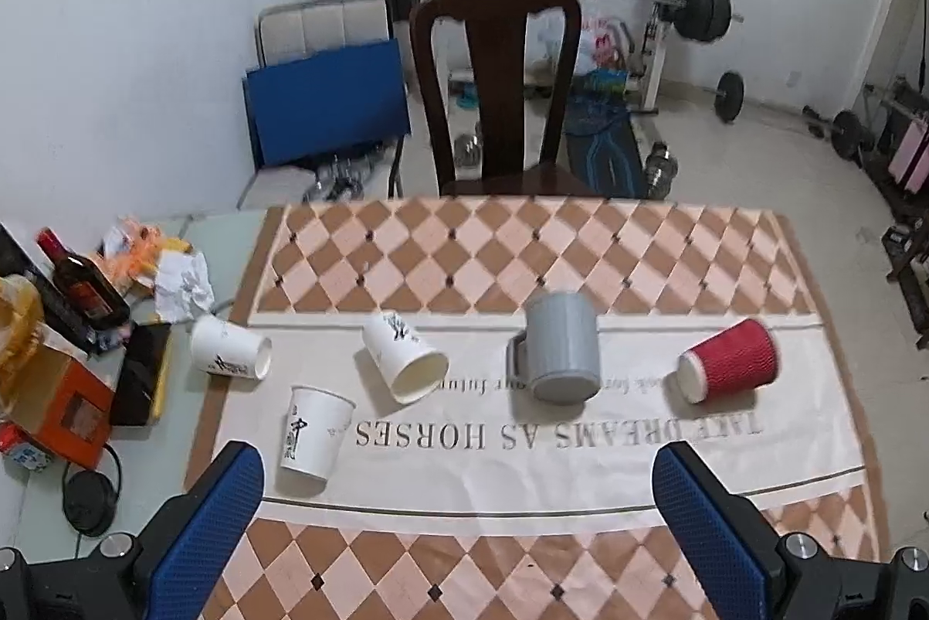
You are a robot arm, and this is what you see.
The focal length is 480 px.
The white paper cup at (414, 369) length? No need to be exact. 4 inches
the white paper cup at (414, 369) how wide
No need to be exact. 2 inches
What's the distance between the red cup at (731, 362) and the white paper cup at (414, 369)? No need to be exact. 14 inches
